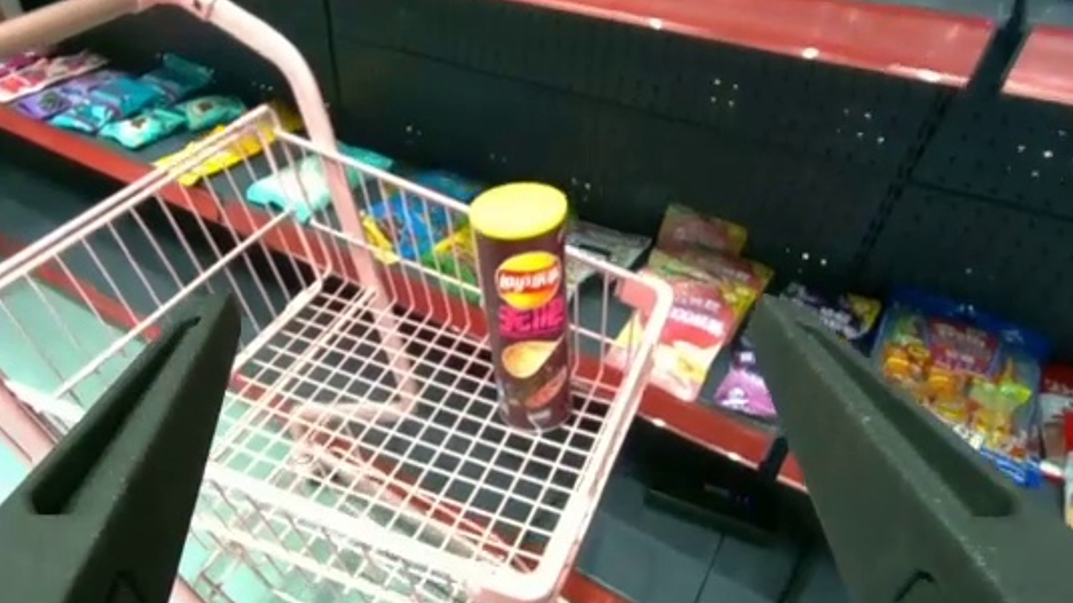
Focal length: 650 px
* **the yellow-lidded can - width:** 2.4 inches
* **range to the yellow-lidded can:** 18.1 inches
